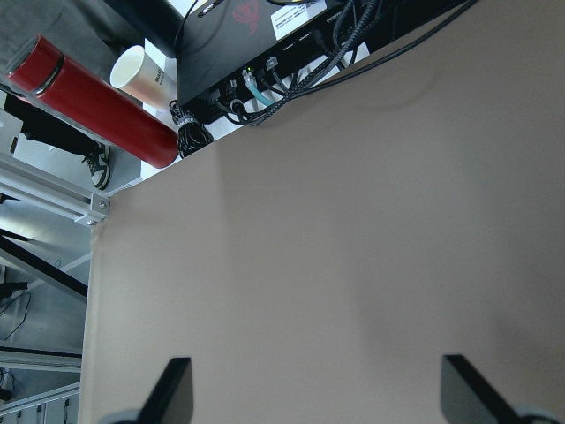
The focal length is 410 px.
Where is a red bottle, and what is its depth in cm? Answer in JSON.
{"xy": [40, 68], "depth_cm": 44.2}
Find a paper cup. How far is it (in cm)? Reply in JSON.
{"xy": [136, 74], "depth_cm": 57.7}
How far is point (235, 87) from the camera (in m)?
0.51
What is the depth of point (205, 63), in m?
0.55
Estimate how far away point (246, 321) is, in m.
0.36
